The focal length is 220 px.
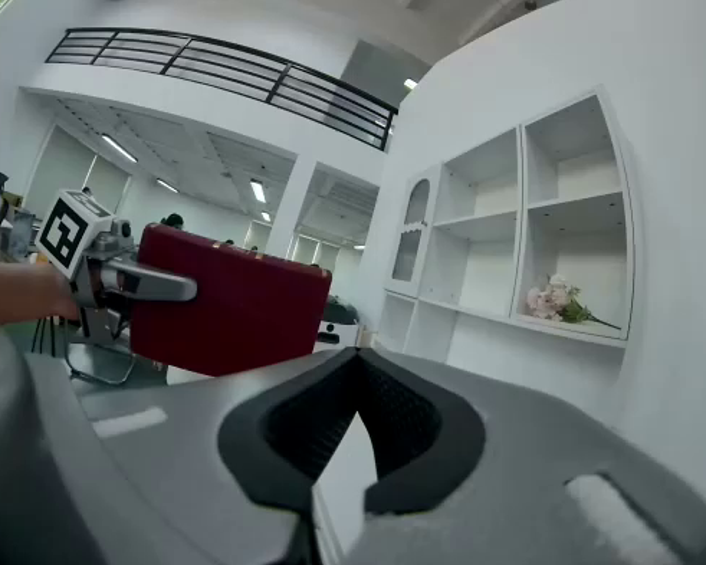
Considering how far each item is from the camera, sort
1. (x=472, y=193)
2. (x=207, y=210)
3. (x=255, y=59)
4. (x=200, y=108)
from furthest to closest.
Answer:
(x=207, y=210)
(x=255, y=59)
(x=200, y=108)
(x=472, y=193)

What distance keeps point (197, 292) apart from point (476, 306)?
0.953 metres

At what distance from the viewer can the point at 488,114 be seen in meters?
0.867

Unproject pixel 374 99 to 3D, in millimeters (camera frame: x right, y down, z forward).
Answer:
(268, -2305, 2163)

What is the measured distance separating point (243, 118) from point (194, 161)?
2.046 meters

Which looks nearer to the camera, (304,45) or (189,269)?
(189,269)

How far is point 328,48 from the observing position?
82.12 inches

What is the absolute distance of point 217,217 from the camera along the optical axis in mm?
5248

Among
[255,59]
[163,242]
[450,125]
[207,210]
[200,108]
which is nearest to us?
[163,242]

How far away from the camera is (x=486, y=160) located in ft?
2.372

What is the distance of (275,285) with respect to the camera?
241mm

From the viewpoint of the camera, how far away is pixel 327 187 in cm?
268.9

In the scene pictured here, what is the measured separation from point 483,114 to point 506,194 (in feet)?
1.993

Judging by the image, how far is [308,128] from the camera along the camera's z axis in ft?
6.210

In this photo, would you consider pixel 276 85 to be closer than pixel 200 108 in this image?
No

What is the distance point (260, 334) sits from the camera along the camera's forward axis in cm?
24.6

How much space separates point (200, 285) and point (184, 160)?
4431 mm

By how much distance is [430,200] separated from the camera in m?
0.891

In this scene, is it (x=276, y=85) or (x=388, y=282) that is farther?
(x=276, y=85)

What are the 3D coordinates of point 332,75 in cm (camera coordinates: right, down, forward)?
(-30.5, -282.8, 217.9)

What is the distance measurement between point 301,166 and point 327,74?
4.692 ft

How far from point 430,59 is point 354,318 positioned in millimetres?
3763

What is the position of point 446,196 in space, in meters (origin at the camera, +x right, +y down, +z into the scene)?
(0.423, -0.379, 0.875)
